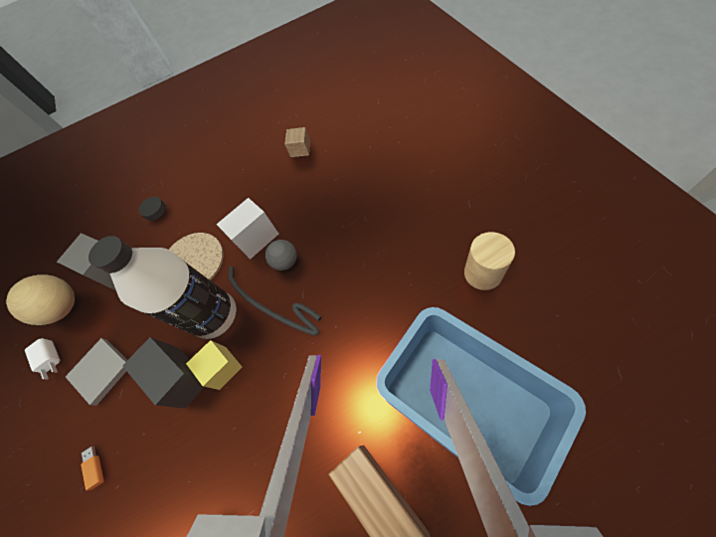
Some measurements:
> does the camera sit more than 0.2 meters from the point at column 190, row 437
yes
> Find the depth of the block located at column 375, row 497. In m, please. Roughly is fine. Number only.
0.30
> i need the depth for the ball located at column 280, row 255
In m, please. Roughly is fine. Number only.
0.43
